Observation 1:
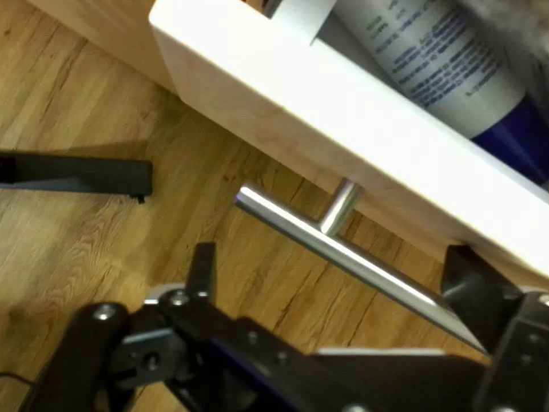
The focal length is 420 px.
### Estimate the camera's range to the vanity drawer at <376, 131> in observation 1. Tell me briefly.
Maybe 13.6 cm.

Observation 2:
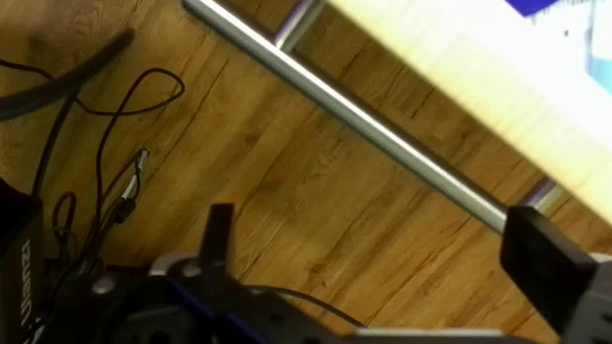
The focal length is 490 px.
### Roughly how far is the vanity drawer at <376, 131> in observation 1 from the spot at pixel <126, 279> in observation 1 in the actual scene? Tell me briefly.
83.8 cm or so.

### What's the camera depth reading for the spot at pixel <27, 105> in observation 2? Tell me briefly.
Estimated at 22.8 cm.

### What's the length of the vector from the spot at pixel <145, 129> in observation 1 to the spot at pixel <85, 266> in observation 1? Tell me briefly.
Roughly 31.5 cm in a straight line.

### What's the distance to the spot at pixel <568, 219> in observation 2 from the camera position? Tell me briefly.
Depth: 107.3 cm.

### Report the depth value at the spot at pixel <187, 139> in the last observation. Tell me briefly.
Its depth is about 95.4 cm.

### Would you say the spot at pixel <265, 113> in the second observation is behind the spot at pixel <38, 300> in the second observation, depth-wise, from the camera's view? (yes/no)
yes

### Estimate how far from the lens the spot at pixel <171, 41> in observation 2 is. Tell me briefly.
I'd estimate 87.9 cm.

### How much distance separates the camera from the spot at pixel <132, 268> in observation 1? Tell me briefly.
87.8 cm or so.

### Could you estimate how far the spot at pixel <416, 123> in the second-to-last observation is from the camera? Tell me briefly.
Somewhere near 13.8 cm.

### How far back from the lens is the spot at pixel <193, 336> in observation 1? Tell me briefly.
Estimated at 9.8 cm.

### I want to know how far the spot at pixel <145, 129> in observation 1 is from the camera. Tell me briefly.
Close to 86.3 cm.

